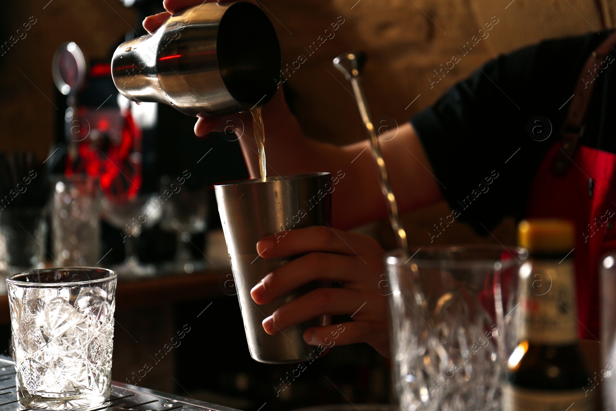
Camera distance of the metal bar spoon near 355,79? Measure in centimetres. Roughly 78 cm.
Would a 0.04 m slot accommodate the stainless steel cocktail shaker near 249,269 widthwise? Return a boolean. False
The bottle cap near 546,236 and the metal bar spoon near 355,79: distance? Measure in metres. Roughly 0.25 m.
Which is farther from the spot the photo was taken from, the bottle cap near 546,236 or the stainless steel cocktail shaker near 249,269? The stainless steel cocktail shaker.
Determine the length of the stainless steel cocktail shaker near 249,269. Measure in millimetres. Roughly 155 mm.
